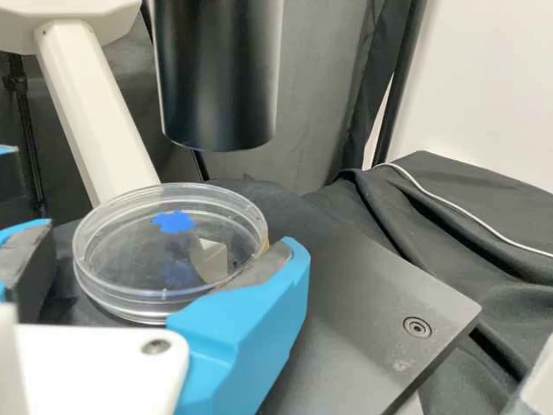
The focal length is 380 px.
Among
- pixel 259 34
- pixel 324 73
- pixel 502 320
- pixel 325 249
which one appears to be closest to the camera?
pixel 259 34

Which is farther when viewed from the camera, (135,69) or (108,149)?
(135,69)

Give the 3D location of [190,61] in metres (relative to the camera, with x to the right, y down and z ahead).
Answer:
(-0.029, -0.049, 0.128)

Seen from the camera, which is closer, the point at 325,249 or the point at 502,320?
the point at 325,249

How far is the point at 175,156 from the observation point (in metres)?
1.020

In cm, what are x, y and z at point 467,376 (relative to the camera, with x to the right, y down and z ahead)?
(20.4, 18.1, 41.0)

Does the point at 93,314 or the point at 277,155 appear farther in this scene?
the point at 277,155

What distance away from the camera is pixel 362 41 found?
933 mm

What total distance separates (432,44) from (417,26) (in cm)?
5.4

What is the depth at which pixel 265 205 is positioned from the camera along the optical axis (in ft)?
0.869

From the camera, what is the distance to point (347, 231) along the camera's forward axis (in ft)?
0.797

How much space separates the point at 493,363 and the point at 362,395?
14.42 inches

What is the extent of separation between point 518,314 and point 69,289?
511 mm

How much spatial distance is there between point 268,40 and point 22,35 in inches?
9.18

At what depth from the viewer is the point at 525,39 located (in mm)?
728

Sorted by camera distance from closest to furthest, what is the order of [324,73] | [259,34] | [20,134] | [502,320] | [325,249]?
[259,34], [325,249], [502,320], [20,134], [324,73]

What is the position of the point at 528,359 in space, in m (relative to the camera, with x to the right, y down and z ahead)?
(0.280, 0.169, 0.425)

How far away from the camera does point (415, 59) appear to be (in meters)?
0.896

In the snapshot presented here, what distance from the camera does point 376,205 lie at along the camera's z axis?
661mm

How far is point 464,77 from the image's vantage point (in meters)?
0.826

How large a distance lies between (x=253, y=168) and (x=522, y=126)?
0.607m

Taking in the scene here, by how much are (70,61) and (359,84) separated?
0.852m

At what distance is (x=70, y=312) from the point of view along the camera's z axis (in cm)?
17.7
